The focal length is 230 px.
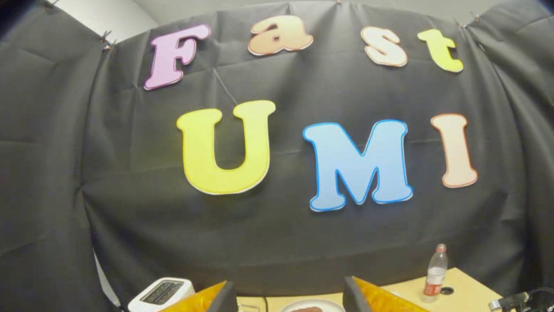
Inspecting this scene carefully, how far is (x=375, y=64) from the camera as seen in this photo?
2.645 feet

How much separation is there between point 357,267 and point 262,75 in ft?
2.925

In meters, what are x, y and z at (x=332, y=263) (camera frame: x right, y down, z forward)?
(0.197, 0.429, 0.707)

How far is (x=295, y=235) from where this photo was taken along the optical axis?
0.732m

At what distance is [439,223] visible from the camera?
683 mm

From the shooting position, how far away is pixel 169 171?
2.580 ft

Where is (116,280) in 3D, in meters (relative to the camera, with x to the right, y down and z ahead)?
(-0.815, 0.657, 0.757)

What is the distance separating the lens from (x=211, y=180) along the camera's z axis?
77.3 centimetres

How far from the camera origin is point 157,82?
2.855 ft

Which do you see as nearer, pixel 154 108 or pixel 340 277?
pixel 340 277

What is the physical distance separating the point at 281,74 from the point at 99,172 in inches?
36.14

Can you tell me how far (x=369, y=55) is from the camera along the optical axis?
81.8 cm

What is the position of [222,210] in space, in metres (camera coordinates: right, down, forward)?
(-0.190, 0.212, 0.757)

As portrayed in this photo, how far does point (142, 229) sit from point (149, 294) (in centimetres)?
35.3

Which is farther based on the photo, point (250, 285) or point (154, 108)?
point (154, 108)

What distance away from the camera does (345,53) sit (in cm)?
82.1

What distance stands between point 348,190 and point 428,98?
0.561 m

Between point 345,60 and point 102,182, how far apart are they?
1.179 meters

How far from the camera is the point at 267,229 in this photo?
74.2 cm

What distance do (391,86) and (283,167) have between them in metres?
0.562
